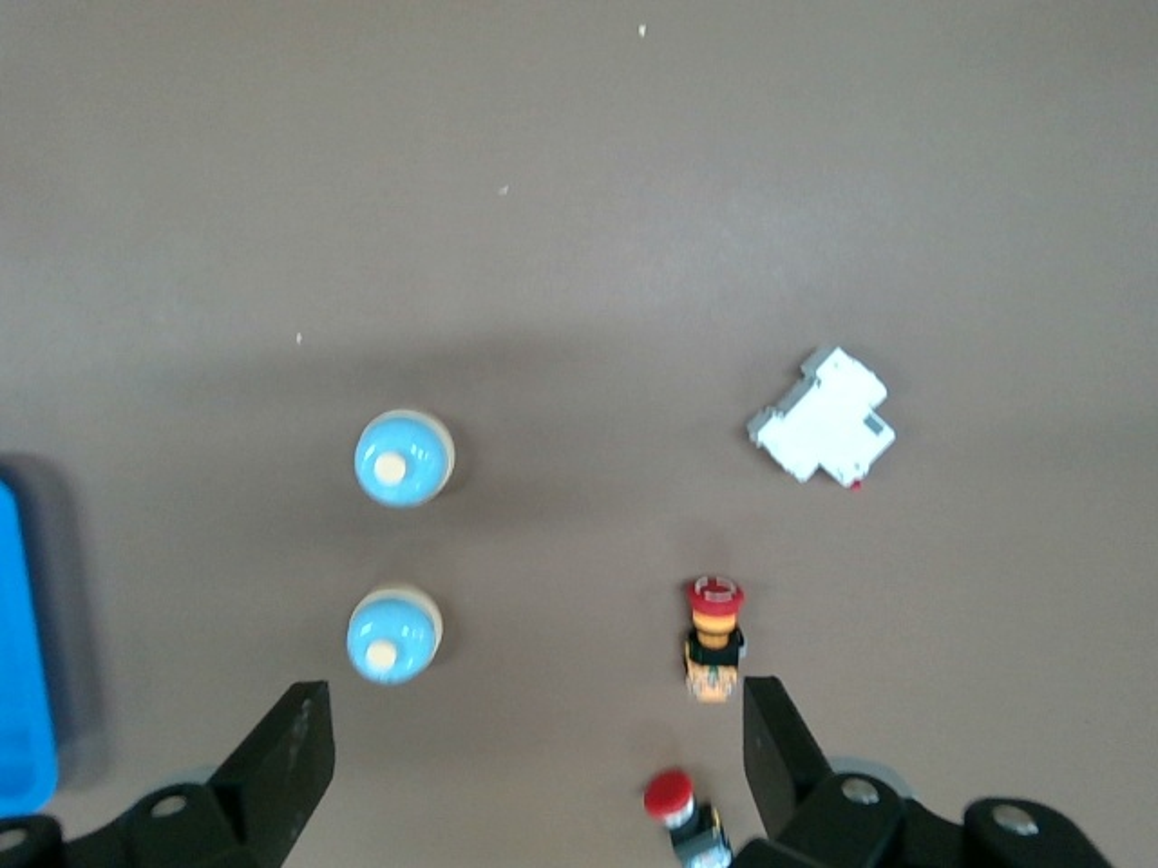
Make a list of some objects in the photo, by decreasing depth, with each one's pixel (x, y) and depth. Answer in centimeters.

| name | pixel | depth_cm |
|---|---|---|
| small toy figure | [697, 836] | 49.8 |
| small toy figure | [713, 650] | 46.9 |
| blue and white knob | [395, 633] | 46.2 |
| small toy figure | [404, 458] | 43.4 |
| small toy figure | [829, 422] | 43.4 |

